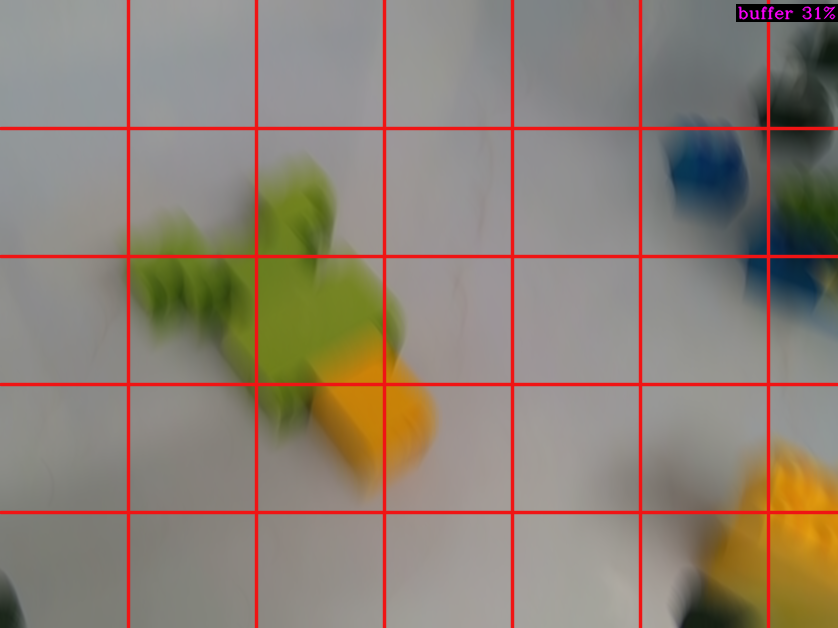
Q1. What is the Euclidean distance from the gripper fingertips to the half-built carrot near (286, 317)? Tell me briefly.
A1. Distance from the fingertips to the half-built carrot near (286, 317): 179mm.

